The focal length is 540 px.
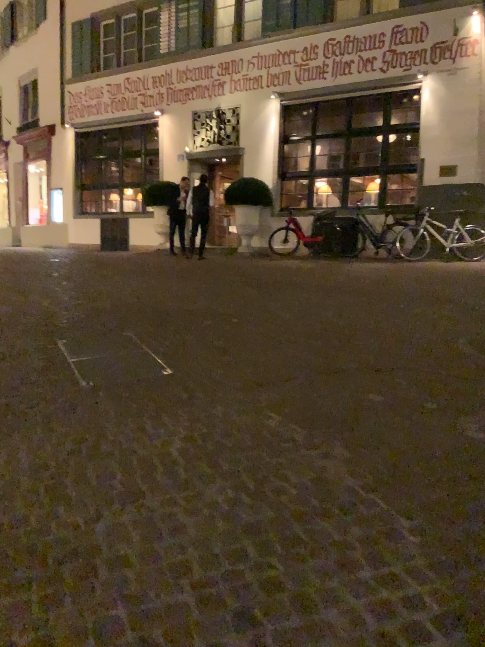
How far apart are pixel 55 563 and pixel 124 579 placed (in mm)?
272

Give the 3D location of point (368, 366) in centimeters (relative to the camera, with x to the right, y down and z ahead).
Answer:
(98, 38, 414)

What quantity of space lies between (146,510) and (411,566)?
107cm

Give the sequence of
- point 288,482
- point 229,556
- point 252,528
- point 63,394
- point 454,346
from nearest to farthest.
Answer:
point 229,556, point 252,528, point 288,482, point 63,394, point 454,346

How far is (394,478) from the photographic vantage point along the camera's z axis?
2.54 meters

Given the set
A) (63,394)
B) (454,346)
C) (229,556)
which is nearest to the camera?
(229,556)

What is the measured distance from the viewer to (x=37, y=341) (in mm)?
4723

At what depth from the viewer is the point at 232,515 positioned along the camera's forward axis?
7.34ft

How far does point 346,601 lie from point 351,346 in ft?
9.87

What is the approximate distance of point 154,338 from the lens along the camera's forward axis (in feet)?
16.0

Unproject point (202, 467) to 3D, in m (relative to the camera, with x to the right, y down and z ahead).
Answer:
(-0.19, 0.74, 2.62)

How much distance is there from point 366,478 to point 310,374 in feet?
4.86

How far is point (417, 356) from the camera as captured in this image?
433 centimetres

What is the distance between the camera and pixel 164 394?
3.57m

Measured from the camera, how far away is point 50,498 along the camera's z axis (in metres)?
2.35

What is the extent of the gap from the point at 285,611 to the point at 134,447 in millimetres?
1324

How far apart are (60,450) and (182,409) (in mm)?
789

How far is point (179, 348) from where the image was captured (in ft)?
15.0

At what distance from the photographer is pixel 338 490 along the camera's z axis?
7.99 ft

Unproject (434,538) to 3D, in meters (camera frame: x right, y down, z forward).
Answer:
(0.75, 0.87, 2.10)

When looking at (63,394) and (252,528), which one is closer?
(252,528)

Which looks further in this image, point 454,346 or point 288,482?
point 454,346
